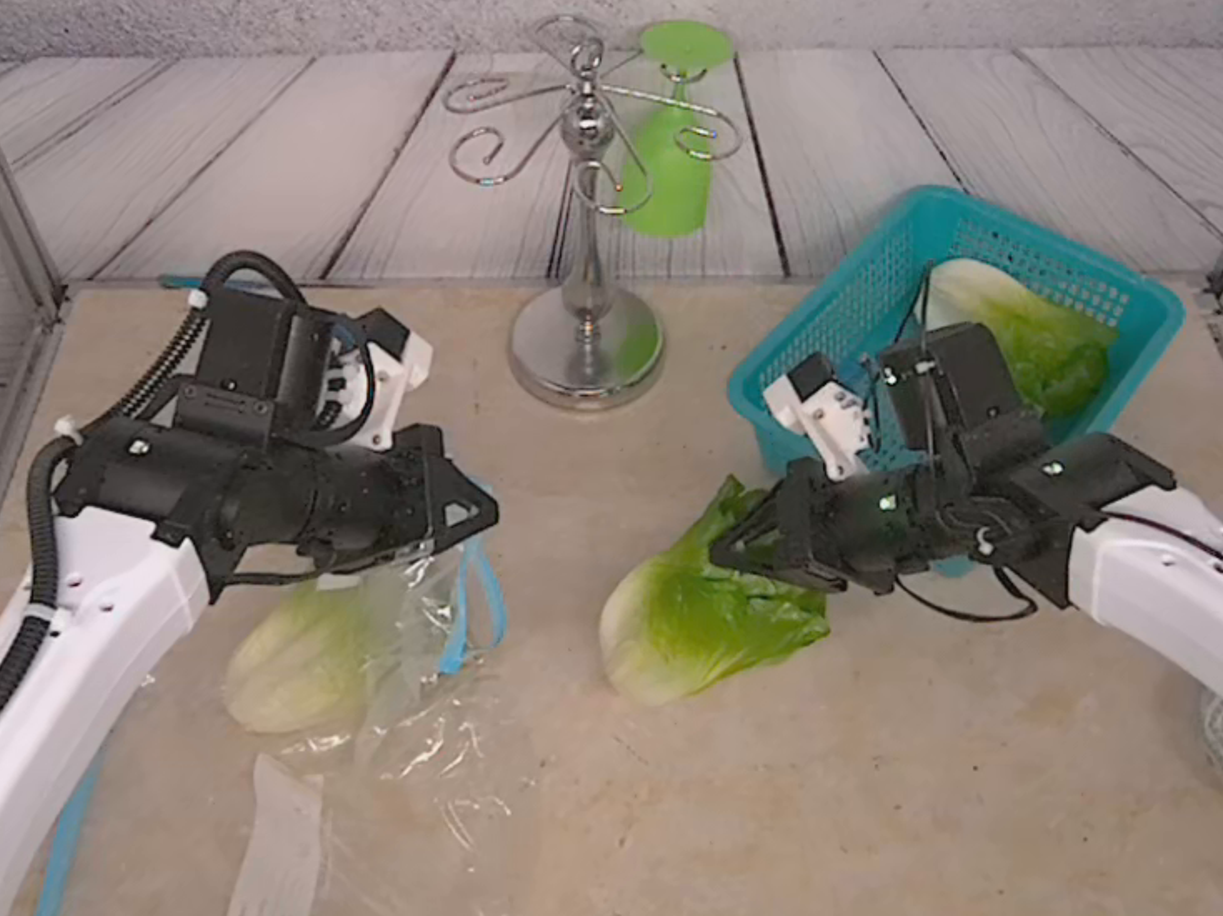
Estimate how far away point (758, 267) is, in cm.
126.7
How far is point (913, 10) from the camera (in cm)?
105.3
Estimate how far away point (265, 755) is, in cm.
90.5
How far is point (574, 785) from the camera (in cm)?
90.8
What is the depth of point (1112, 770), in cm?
91.9
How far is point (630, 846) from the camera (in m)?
0.882
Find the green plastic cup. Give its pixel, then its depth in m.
(667, 165), 1.083 m
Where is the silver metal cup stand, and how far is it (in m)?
(599, 142), 0.976 m
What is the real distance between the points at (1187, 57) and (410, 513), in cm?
81.7
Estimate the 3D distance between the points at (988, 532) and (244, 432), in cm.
36.7
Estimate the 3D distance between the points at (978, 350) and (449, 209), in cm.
65.8
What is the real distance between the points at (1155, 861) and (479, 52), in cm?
81.2
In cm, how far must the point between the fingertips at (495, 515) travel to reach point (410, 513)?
10.4
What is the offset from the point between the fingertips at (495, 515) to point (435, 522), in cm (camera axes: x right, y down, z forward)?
-2.5, -0.8, -10.7
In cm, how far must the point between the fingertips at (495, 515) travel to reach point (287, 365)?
20.0
